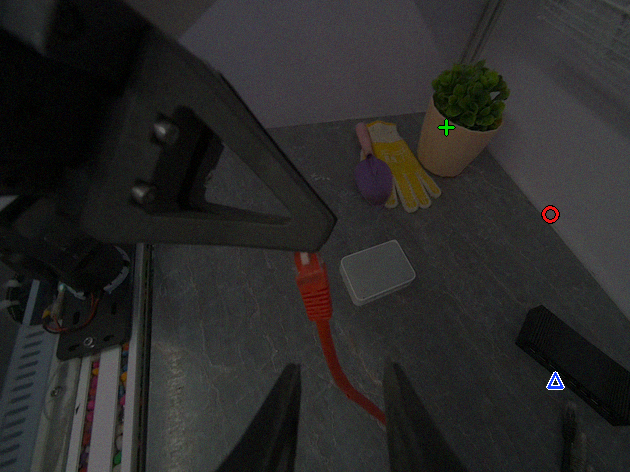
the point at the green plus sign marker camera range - 0.44 m
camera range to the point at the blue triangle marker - 0.34 m
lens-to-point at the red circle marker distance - 0.49 m
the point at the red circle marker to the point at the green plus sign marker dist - 0.29 m
